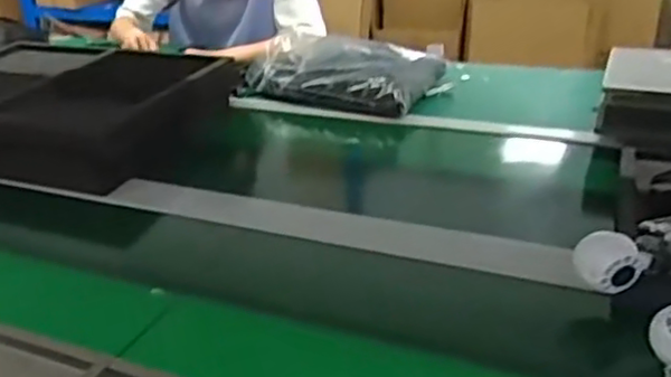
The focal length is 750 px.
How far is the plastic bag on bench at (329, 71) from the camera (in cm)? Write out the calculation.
Endpoints: (254, 62), (434, 88)
Actual size ≈ 36.0 cm
Size in the image = √((434 − 254)² + (88 − 62)²) = 182 px
Depth = focal length × actual size / size in the image = 750 × 36.0 / 182 = 148.4 cm
